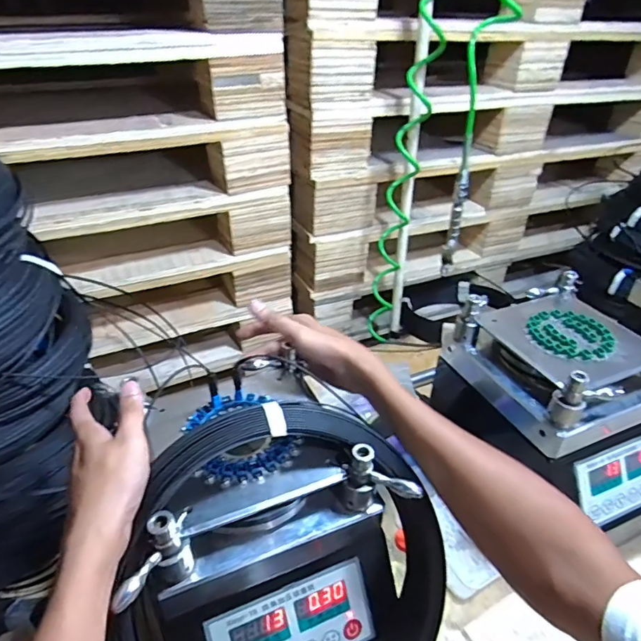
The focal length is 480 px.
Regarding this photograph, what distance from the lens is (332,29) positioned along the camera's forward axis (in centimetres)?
80.3

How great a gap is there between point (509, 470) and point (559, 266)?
1.184 metres

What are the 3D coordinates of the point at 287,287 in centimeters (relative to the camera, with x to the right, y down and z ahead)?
(-6.9, -6.7, 102.7)

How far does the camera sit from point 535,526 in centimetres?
36.1

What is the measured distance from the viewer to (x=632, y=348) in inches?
23.53

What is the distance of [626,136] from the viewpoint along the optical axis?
1256 millimetres

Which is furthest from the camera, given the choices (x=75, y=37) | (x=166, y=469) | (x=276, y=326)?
(x=75, y=37)

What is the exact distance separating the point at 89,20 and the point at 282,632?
1.210 m

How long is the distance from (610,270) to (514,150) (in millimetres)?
370

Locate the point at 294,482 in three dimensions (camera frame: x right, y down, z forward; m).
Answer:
(-0.023, 0.146, 0.423)

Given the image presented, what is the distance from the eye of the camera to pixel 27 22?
1036 mm

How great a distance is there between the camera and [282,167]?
0.875 meters

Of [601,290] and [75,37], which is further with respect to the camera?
[601,290]

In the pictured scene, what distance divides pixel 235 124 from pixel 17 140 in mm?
317

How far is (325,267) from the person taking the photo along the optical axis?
1.018 m

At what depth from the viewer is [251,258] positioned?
94.9cm

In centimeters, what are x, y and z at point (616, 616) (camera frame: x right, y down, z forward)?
(18.0, 18.1, 28.4)

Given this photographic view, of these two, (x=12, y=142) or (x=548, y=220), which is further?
(x=548, y=220)

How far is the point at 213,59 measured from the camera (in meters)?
0.765

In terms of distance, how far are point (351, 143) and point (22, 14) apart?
74.1 centimetres

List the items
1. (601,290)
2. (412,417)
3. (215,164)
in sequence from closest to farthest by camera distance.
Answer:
(412,417)
(215,164)
(601,290)

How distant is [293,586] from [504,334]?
1.311 feet

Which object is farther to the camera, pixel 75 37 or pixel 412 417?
pixel 75 37
